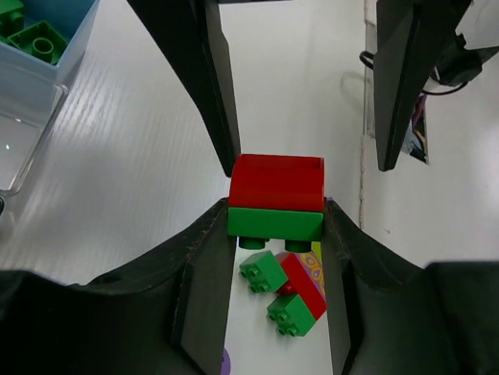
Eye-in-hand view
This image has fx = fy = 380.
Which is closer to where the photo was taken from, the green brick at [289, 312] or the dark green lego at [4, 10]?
The dark green lego.
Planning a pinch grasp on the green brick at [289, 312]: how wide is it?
32 mm.
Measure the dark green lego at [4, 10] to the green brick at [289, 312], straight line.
320 mm.
